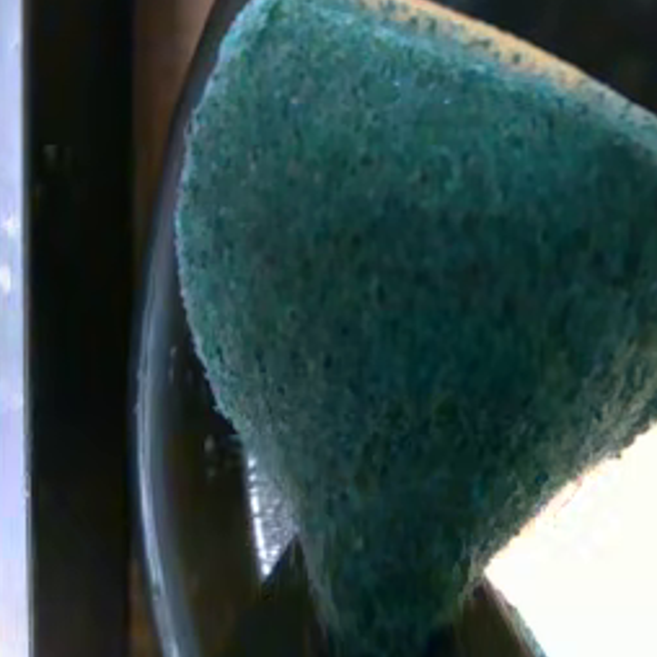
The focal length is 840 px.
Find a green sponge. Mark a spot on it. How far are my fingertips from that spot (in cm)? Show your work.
Where the fingertips would meet: pixel (365, 578), depth: about 9.5 cm
Green sponge: pixel (487, 270), depth: about 7.2 cm
Ahead = object depth - fingertip depth = 7.2 - 9.5 = -2.3 cm
Right of the fingertips: about 1.1 cm
Down from the fingertips: about -3.5 cm
Distance = sqrt(ahead^2 + right^2 + down^2) = sqrt((-2.3)^2 + 1.1^2 + (-3.5)^2) = 4.3 cm
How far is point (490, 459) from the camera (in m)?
0.074
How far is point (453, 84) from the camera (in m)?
0.072
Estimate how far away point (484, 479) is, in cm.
7.4
